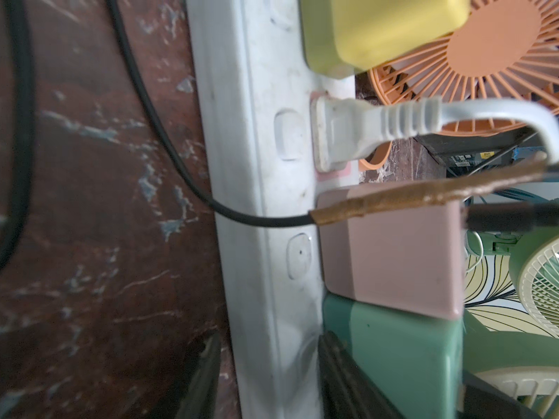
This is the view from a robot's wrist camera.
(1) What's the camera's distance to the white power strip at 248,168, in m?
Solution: 0.079
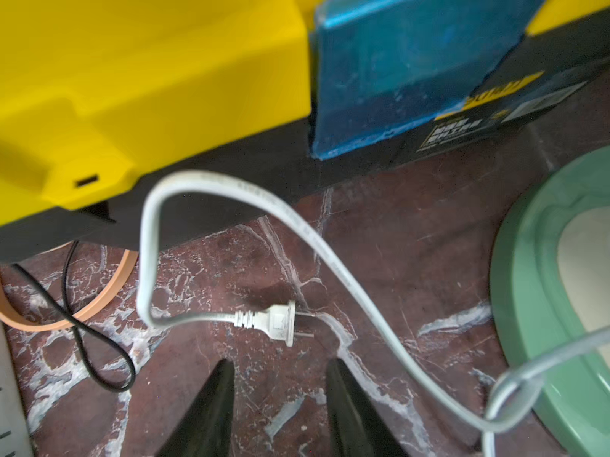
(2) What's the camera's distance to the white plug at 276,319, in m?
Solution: 0.173
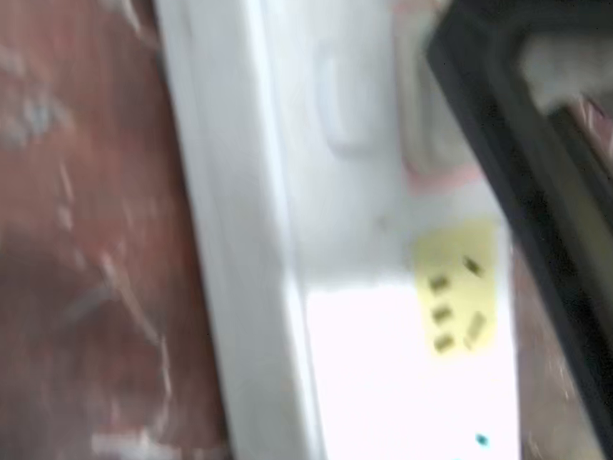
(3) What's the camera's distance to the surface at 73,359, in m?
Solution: 0.081
